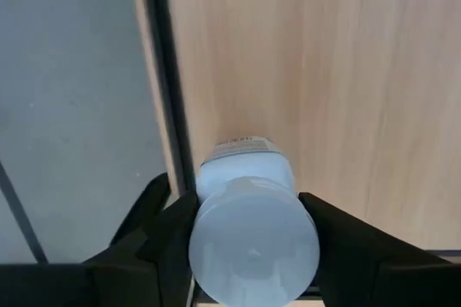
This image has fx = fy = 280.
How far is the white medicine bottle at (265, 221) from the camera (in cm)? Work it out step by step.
Actual size ~ 3.4 cm
Edges: (194, 221), (313, 221)
Size in pixels = 313 - 194 = 119 px
Depth = focal length * actual size / size in pixels = 280 * 3.4 / 119 = 8.0 cm
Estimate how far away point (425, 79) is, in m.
0.137
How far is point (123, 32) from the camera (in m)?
0.698
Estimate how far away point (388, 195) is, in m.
0.166
